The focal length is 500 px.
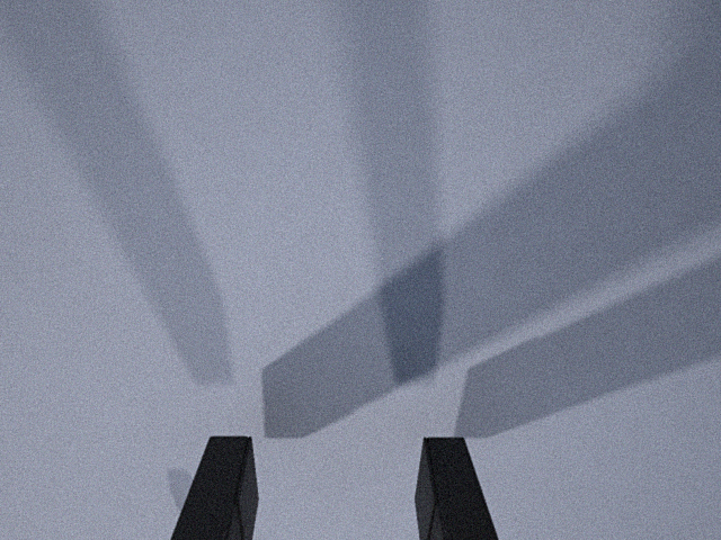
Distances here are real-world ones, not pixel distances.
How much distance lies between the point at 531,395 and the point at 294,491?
7.3 cm

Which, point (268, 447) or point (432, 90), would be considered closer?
point (432, 90)

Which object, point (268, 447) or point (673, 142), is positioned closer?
point (673, 142)

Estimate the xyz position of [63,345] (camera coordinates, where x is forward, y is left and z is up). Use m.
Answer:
(0.119, 0.070, -0.018)

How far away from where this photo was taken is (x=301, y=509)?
0.151 metres

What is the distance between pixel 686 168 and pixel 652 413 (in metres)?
0.070

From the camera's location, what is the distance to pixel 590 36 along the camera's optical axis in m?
0.089

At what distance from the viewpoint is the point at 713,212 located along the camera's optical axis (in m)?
0.107

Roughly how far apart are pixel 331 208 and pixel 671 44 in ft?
0.226

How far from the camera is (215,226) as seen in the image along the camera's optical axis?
105 millimetres

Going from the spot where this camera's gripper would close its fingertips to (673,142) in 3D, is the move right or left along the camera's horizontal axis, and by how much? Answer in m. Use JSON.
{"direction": "right", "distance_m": 0.067}

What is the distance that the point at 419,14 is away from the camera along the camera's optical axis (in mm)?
86

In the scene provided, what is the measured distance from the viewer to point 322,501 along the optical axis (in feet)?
0.492

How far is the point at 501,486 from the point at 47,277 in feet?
0.436

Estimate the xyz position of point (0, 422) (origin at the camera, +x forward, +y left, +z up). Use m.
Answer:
(0.130, 0.093, -0.040)

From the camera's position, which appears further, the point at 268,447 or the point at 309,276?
the point at 268,447

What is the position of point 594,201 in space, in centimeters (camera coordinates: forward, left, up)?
(10.5, -4.9, 1.4)

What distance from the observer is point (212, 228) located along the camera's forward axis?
105mm

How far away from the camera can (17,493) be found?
14.4 cm

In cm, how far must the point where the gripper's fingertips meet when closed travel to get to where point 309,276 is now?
4.9

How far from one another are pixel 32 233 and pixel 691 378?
0.525ft

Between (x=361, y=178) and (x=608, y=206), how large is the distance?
5.2 cm

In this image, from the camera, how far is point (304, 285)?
112 mm

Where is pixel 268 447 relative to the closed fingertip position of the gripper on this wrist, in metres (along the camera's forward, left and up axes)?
(0.015, 0.020, 0.000)
